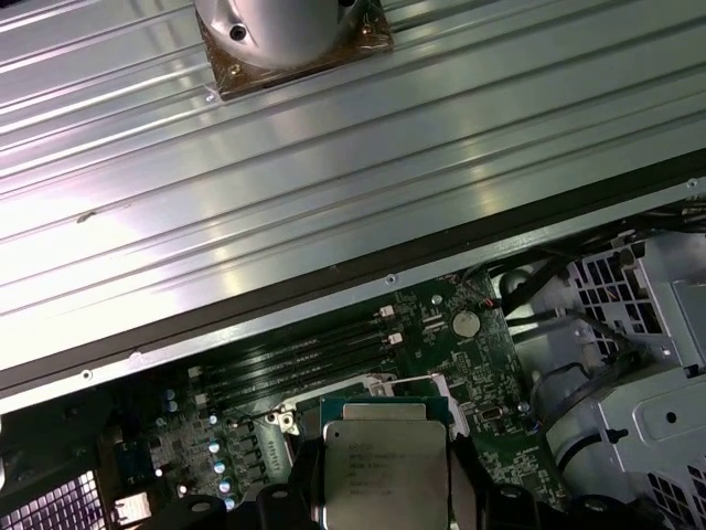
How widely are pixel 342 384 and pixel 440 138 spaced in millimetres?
220

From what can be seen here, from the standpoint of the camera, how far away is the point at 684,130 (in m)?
0.368

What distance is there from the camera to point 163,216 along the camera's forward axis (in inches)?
14.80

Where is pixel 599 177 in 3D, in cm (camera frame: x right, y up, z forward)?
(21.1, 8.0, 36.9)

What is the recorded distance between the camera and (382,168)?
0.374 m

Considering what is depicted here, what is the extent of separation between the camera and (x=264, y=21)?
33.1 centimetres

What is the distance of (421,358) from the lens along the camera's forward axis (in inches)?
12.98

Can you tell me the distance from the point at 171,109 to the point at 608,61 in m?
0.384

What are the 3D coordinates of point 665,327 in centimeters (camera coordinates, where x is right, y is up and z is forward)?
(18.2, -3.2, 25.0)

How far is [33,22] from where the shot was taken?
399 millimetres

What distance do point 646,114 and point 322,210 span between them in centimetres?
29.0

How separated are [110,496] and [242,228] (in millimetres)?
219

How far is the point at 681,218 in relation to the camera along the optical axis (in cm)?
24.3

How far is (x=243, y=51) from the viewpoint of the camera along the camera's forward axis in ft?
1.188

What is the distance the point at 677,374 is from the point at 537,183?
0.185m

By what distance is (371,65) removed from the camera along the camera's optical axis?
0.380 m

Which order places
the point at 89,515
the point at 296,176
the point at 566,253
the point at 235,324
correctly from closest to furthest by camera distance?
the point at 235,324 < the point at 89,515 < the point at 566,253 < the point at 296,176

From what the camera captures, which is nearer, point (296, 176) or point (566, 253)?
point (566, 253)

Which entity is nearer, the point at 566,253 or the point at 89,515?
the point at 89,515

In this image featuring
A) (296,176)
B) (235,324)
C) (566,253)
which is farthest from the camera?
(296,176)

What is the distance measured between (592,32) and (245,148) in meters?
0.318

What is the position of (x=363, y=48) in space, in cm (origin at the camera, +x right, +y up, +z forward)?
(1.0, 19.2, 37.4)

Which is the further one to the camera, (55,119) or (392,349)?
(55,119)
